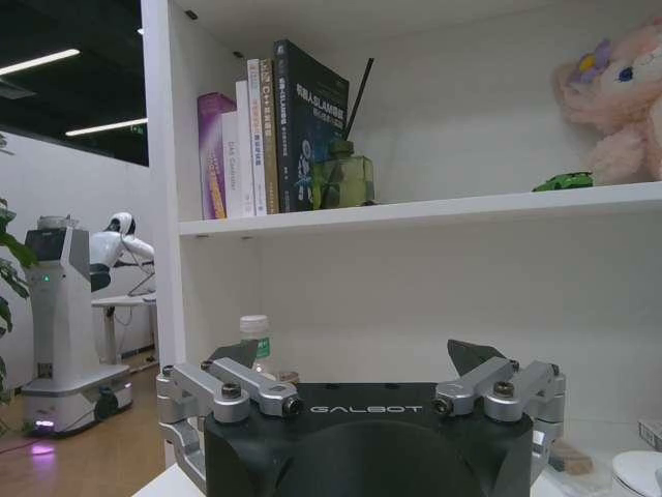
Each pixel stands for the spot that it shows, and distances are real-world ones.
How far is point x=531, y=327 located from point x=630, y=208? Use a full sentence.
A straight line from point x=531, y=327 to point x=630, y=208 would be 9.6 inches long.
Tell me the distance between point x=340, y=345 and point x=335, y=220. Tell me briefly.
The distance separating point x=340, y=345 and point x=335, y=220 is roughly 12.9 inches.
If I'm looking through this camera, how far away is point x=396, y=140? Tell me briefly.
Measured from the camera, point x=396, y=140 is 28.5 inches away.
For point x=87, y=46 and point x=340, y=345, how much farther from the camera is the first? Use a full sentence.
How much farther point x=87, y=46 is than point x=340, y=345 from the camera: 151.9 inches.
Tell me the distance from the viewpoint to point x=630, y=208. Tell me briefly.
The scene depth at point x=630, y=208 is 20.2 inches.
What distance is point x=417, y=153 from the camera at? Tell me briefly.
From the lens, point x=417, y=153 is about 28.1 inches away.
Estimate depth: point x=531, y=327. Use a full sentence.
The estimated depth of point x=531, y=327 from the camera is 26.4 inches.
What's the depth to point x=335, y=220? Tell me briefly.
The distance from the camera to point x=335, y=220 is 20.3 inches.
